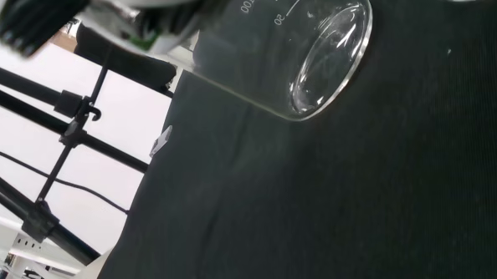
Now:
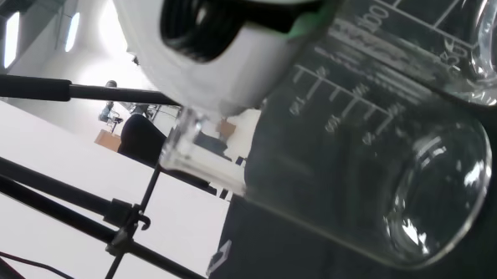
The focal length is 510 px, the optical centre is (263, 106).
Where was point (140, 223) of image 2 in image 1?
[91, 114]
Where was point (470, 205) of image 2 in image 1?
[349, 66]
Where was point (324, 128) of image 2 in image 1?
[240, 9]
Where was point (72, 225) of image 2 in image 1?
[24, 116]
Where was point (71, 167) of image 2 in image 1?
[23, 67]
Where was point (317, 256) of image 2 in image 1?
[239, 124]
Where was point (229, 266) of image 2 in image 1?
[171, 145]
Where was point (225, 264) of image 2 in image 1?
[166, 145]
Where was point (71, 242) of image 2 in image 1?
[26, 140]
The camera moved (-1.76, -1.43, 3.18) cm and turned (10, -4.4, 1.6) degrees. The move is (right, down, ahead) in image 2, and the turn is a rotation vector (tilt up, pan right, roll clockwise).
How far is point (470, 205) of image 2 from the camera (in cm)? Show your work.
Match in image 1: (349, 66)
Lens distortion: small
Without the rotation = (349, 66) rotated by (-10, 4.4, -1.6) degrees = (390, 152)
Parallax in x = 390 − 470 = -80 px
Pixels from centre = 390 − 263 = 127 px
Depth = (focal length × move right − pixels from centre × move ahead) / parallax = (510 × (-1.76) − 127 × 3.18) / (-80) = (-897.6 − 403.86) / (-80) = -1301.46 / (-80) = 16.3 cm
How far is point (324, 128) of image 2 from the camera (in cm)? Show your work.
Match in image 1: (240, 9)
Lens distortion: small
Without the rotation = (240, 9) rotated by (-10, 4.4, -1.6) degrees = (278, 99)
Parallax in x = 278 − 324 = -46 px
Pixels from centre = 278 − 263 = 15 px
Depth = (focal length × move right − pixels from centre × move ahead) / parallax = (510 × (-1.76) − 15 × 3.18) / (-46) = (-897.6 − 47.7) / (-46) = -945.3 / (-46) = 20.6 cm
